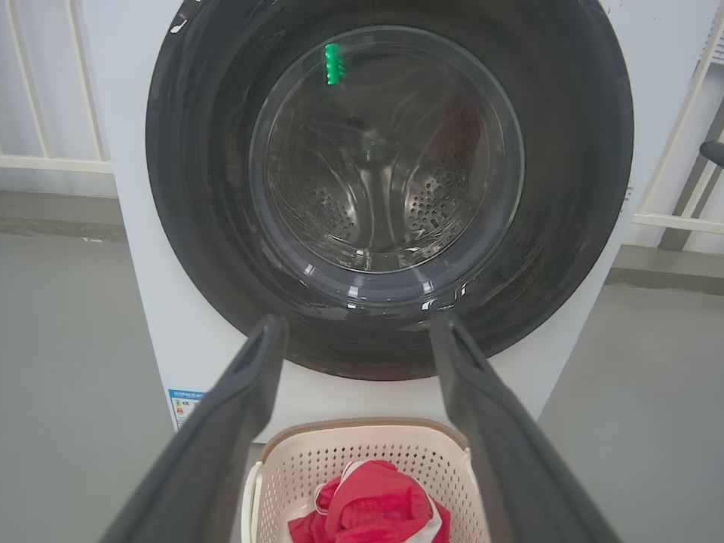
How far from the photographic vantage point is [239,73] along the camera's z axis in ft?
1.049

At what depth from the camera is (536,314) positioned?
0.422m

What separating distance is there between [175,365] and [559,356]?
532 millimetres

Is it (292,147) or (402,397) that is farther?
(402,397)

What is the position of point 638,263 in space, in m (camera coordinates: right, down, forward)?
(1.007, -0.028, 1.329)

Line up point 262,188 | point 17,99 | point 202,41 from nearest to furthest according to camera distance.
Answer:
point 202,41, point 262,188, point 17,99

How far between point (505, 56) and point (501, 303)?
0.253 m

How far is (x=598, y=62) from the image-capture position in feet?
0.992

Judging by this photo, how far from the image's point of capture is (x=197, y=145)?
0.345 meters

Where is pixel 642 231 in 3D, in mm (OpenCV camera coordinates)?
(1113, -156, 1441)

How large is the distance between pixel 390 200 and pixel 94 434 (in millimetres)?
618

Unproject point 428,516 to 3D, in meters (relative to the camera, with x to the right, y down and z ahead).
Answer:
(0.066, 0.241, 0.364)

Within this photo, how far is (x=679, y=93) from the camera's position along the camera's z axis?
352 millimetres

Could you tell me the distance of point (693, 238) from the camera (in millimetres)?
1436

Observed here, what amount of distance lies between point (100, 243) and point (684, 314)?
1.878 m

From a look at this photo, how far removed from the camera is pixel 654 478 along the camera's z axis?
62.5 centimetres

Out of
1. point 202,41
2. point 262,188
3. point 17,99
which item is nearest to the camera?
point 202,41

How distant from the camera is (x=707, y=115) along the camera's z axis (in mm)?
1173

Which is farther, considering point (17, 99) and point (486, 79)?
point (17, 99)

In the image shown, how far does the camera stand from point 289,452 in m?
0.491

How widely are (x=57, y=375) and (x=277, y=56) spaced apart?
75.1 centimetres

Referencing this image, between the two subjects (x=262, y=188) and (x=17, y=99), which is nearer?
(x=262, y=188)

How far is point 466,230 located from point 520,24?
20.9cm
